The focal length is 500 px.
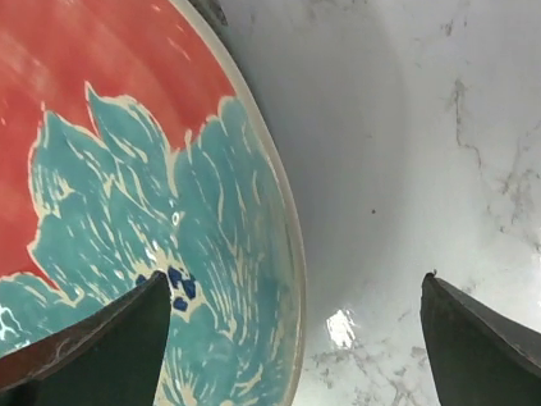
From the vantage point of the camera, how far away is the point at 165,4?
134mm

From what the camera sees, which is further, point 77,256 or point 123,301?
point 77,256

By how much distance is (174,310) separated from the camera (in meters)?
0.183

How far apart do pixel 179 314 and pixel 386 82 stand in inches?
4.31

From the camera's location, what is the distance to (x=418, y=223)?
17.7cm

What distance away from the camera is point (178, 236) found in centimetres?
17.2

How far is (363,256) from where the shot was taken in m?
0.189

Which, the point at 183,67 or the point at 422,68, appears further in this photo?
the point at 422,68

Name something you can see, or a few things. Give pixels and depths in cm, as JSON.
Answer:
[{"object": "red plate", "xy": [86, 194], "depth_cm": 18.8}]

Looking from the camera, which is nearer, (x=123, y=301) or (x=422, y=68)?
(x=123, y=301)

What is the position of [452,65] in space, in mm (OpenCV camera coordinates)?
(58, -44, 158)

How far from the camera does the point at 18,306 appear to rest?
22.4 cm

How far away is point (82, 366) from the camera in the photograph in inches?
3.58

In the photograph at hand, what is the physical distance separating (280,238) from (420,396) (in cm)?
10.7

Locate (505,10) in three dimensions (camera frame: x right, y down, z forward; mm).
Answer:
(71, -58, 148)

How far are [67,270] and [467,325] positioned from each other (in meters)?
0.161

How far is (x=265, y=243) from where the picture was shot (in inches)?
5.67
